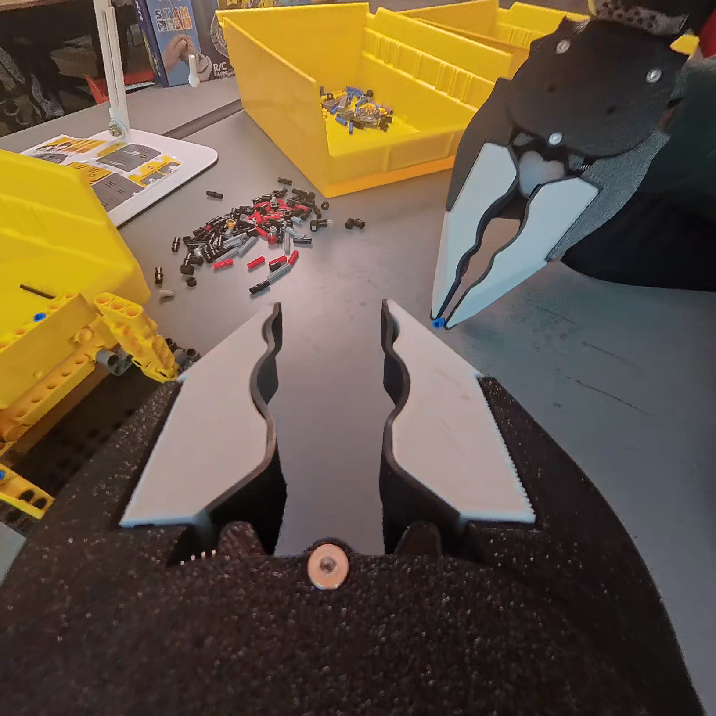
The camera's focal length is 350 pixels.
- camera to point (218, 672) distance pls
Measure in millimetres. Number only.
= 43
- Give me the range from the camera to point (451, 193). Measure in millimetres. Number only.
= 211
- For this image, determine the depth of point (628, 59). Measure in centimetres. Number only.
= 16.9
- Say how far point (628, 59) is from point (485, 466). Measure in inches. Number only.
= 8.5
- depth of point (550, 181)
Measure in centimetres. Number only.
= 19.3
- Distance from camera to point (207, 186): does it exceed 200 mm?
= yes
